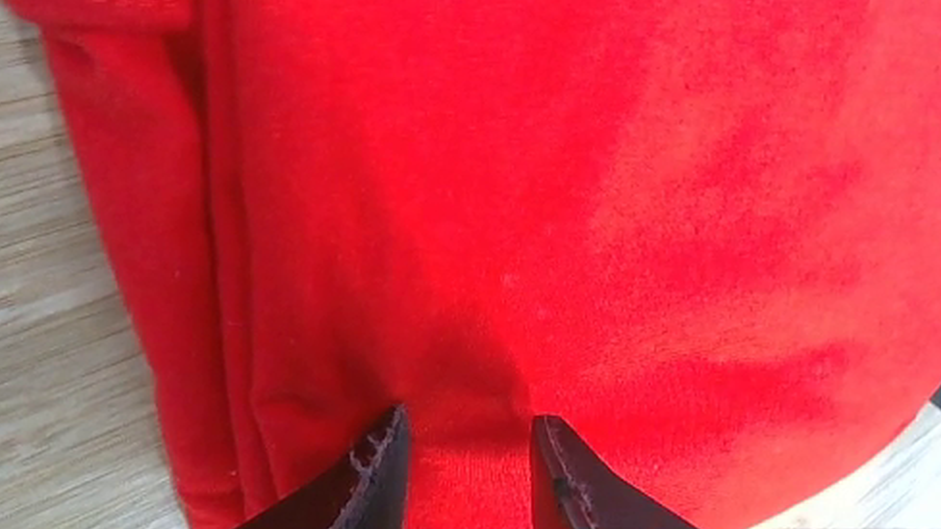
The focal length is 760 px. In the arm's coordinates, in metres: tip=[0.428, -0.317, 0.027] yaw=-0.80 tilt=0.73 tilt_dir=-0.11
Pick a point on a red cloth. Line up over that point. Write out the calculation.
Red cloth: at (666, 158)
Where the gripper would land: (469, 423)
Offset right in the image ~ 0.046 m
Offset up in the image ~ 0.047 m
Image right, in the arm's axes = (cos(yaw), sin(yaw)) = (cos(-0.80), sin(-0.80)) = (0.697, -0.717)
Image up, in the arm's axes = (-sin(yaw), cos(yaw)) = (0.717, 0.697)
Move = offset right * image right + offset up * image up = 0.046 * (0.697, -0.717) + 0.047 * (0.717, 0.697) = (0.066, 0.000) m
Target = tip + move = (0.428, -0.317) + (0.066, 0.000) = (0.494, -0.317) m
Distance to move = sqrt(0.066**2 + 0.000**2) = 0.066 m
Already lined up (within 0.02 m)? 0.066 >= 0.02, so no
